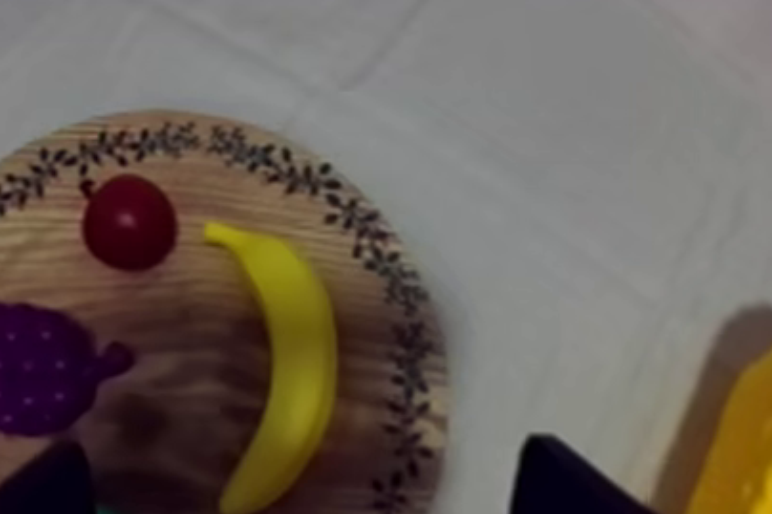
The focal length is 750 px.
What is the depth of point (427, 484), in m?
0.36
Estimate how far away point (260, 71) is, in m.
0.41
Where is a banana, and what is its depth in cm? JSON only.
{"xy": [287, 283], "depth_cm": 35.2}
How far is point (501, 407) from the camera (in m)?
0.38
